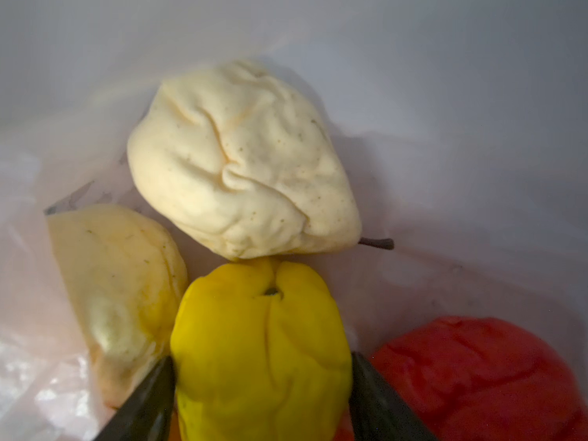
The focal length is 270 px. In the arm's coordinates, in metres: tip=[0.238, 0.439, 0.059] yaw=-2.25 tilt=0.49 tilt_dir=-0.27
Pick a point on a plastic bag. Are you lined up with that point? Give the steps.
Plastic bag: at (469, 92)
Where the gripper would land: (253, 366)
Offset right in the picture ≈ 0.088 m
Offset up in the picture ≈ 0.101 m
Picture right, in the arm's axes = (cos(yaw), sin(yaw)) = (cos(-2.25), sin(-2.25)) = (-0.628, -0.778)
Picture up, in the arm's axes = (-sin(yaw), cos(yaw)) = (0.778, -0.628)
Move = offset right × picture right + offset up × picture up = 0.088 × (-0.628, -0.778) + 0.101 × (0.778, -0.628) = (0.023, -0.132) m
Target = tip + move = (0.238, 0.439) + (0.023, -0.132) = (0.261, 0.307) m
Length of the move = √(0.023² + (-0.132)²) = 0.134 m
Lined up (within 0.02 m)? 0.134 ≥ 0.02, so no
